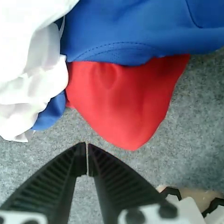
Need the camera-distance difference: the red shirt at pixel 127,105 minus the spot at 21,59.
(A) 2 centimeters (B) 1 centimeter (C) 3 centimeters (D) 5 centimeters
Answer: (D)
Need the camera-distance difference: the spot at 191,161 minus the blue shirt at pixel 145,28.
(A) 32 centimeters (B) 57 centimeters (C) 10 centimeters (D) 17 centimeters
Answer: (C)
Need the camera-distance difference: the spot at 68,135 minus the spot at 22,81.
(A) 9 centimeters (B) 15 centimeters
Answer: (A)
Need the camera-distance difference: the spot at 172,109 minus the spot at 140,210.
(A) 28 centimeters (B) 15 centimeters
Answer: (B)
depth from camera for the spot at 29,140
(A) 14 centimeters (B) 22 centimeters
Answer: (B)
